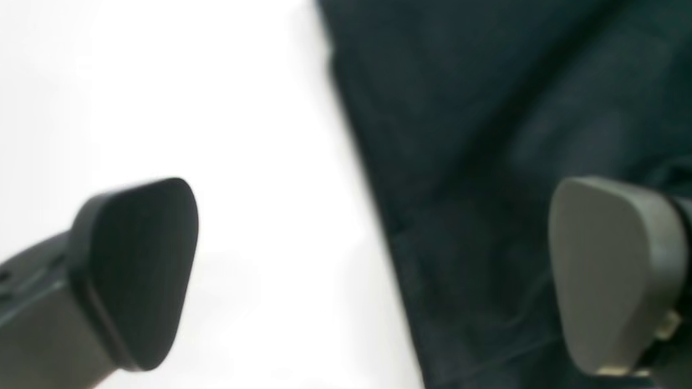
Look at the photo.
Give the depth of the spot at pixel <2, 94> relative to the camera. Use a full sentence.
The estimated depth of the spot at pixel <2, 94> from the camera is 25 centimeters.
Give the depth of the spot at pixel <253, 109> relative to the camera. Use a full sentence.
The estimated depth of the spot at pixel <253, 109> from the camera is 22 centimeters.
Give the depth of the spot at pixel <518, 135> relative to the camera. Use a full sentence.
The estimated depth of the spot at pixel <518, 135> from the camera is 19 centimeters.
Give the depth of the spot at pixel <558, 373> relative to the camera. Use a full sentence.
The estimated depth of the spot at pixel <558, 373> from the camera is 20 centimeters.
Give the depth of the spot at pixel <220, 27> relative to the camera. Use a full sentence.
The estimated depth of the spot at pixel <220, 27> from the camera is 22 centimeters.
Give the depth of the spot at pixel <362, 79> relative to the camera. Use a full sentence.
The estimated depth of the spot at pixel <362, 79> from the camera is 21 centimeters.
